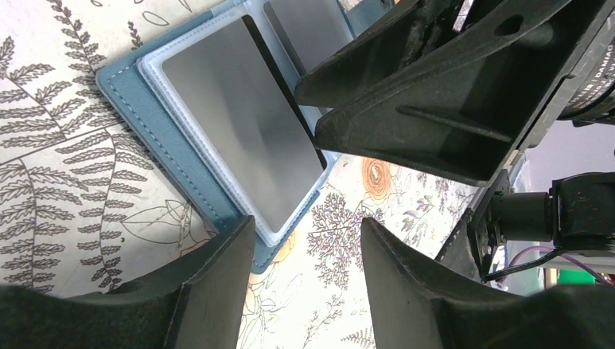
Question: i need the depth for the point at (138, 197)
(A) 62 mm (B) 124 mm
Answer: B

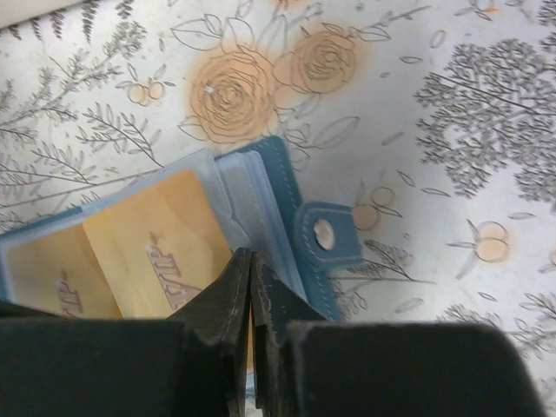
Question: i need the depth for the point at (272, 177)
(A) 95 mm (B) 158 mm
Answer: B

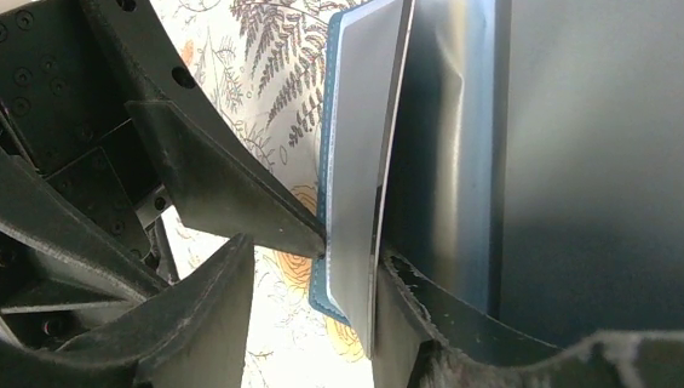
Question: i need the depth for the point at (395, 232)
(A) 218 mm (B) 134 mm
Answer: B

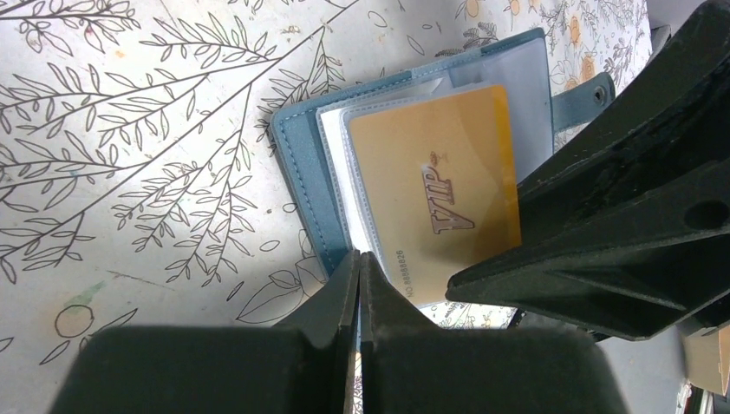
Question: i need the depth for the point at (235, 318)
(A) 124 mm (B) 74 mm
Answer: A

